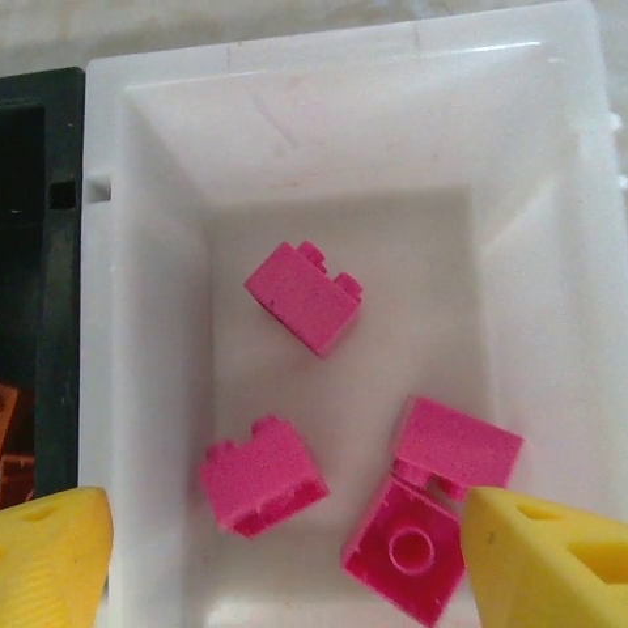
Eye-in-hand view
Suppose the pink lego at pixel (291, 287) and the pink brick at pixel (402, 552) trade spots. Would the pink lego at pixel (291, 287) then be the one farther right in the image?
yes
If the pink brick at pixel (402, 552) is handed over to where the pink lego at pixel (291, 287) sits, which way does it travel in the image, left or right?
left
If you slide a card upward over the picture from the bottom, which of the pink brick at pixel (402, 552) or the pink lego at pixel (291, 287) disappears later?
the pink lego
